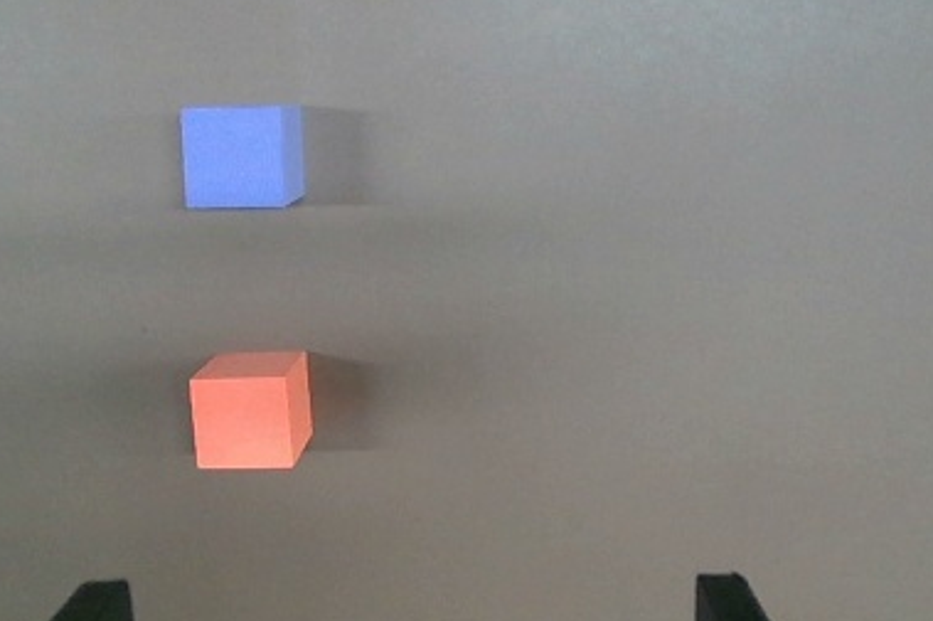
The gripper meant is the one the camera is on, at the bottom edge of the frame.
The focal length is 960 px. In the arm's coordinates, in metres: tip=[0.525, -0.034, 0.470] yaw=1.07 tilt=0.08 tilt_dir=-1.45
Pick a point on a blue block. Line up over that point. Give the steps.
Blue block: pixel (240, 149)
Going straight down, the gripper lands at: (501, 219)
Offset right in the picture ~ -0.155 m
Offset up in the picture ~ 0.051 m
Picture right, in the arm's axes = (cos(yaw), sin(yaw)) = (cos(1.07), sin(1.07)) = (0.480, 0.877)
Picture up, in the arm's axes = (-sin(yaw), cos(yaw)) = (-0.877, 0.480)
Move = offset right * picture right + offset up * picture up = -0.155 * (0.480, 0.877) + 0.051 * (-0.877, 0.480) = (-0.119, -0.111) m
Goal = tip + move = (0.525, -0.034) + (-0.119, -0.111) = (0.406, -0.145) m
Length of the move = sqrt((-0.119)**2 + (-0.111)**2) = 0.163 m
Already lined up (within 0.02 m)? 0.163 >= 0.02, so no
